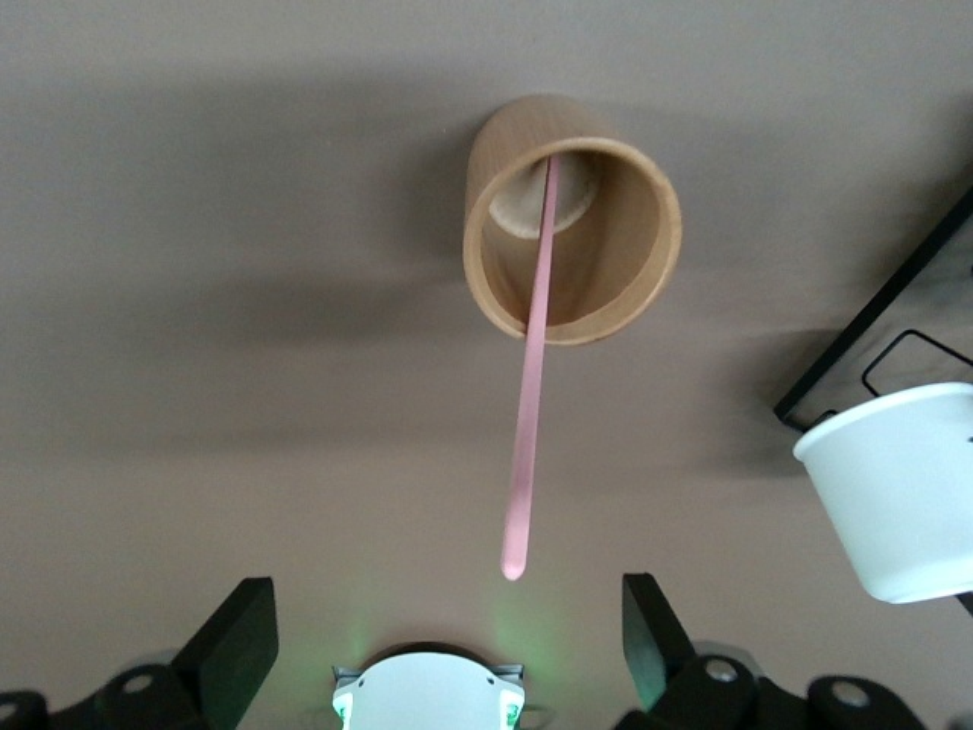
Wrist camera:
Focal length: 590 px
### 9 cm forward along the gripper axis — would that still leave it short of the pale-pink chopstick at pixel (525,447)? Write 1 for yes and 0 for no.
0

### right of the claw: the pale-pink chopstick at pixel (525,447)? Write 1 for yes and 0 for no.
1

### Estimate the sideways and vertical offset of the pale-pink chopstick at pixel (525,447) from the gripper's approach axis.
right 2.4 cm, up 2.4 cm

